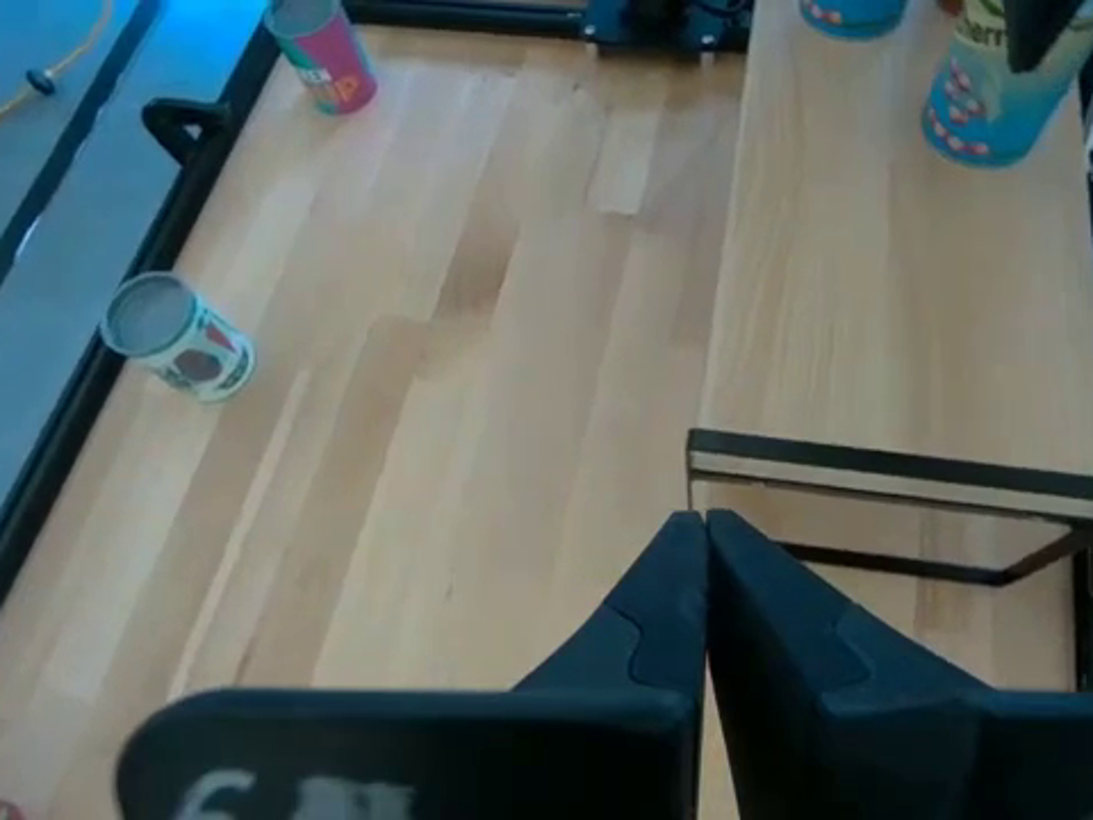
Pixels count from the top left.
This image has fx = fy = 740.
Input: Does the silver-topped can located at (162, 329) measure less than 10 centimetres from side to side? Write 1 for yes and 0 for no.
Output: 1
